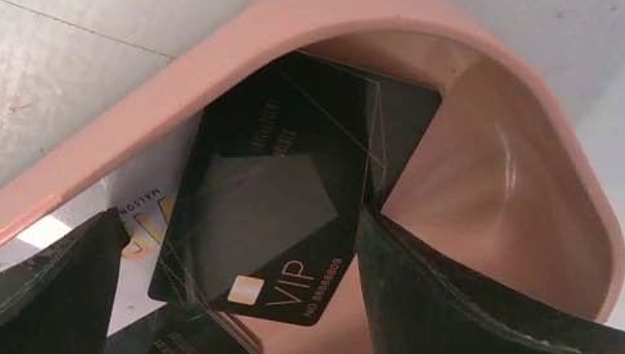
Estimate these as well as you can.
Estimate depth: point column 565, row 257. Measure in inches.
It's 5.2 inches away.
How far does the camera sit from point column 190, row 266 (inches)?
I'd say 6.0 inches.
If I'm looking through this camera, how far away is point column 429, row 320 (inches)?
Somewhere near 3.8 inches.
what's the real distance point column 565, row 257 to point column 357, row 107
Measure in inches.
They're about 2.3 inches apart.
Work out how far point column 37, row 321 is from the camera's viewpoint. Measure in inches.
I'd say 3.3 inches.
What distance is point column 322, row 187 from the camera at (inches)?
It's roughly 5.6 inches from the lens.
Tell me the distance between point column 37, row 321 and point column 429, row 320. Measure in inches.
Around 2.5 inches.
